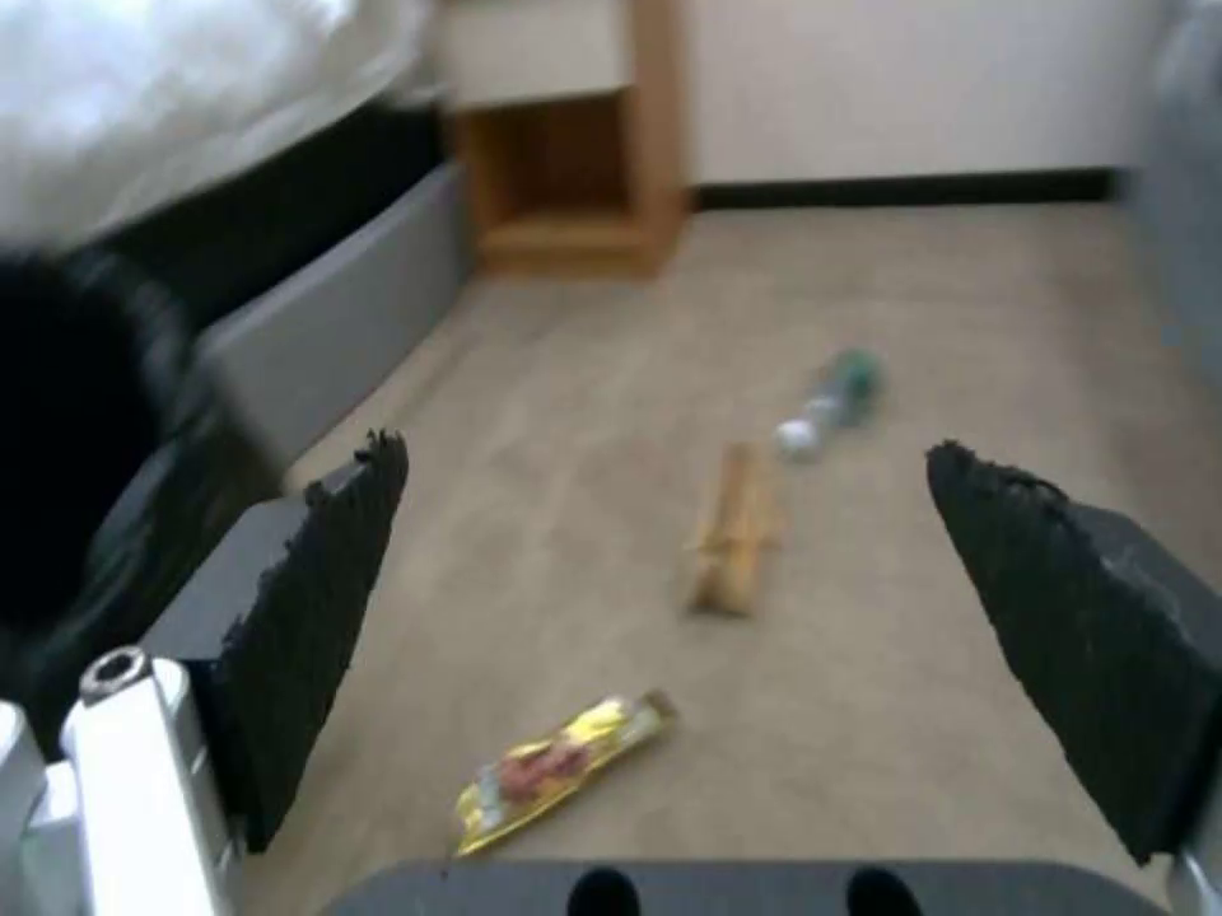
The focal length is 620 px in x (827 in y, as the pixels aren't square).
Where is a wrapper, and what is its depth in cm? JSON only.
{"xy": [516, 790], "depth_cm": 52.8}
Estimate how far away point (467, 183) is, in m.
1.27
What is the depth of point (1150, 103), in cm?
100.8
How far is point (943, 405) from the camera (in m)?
0.82
